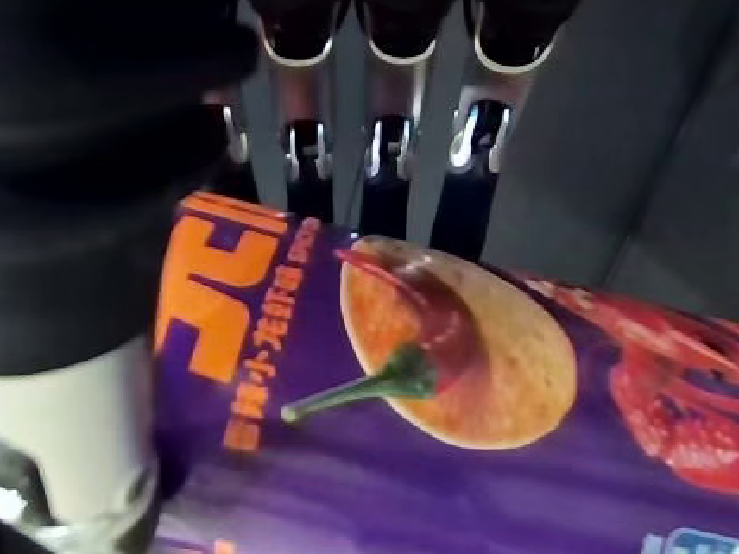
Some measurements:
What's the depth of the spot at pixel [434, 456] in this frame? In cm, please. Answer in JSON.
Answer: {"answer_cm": 8.9}
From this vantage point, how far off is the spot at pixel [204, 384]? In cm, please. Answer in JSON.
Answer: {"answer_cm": 8.5}
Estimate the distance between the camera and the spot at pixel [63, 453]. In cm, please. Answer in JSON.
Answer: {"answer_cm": 6.1}
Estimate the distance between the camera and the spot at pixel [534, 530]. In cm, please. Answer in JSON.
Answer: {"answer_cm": 9.0}
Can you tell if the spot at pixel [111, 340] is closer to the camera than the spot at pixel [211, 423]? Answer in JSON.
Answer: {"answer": true}
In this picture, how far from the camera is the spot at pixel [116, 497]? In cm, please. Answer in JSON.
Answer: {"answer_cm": 6.9}
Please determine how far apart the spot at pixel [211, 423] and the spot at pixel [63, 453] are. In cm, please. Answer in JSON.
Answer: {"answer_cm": 2.6}
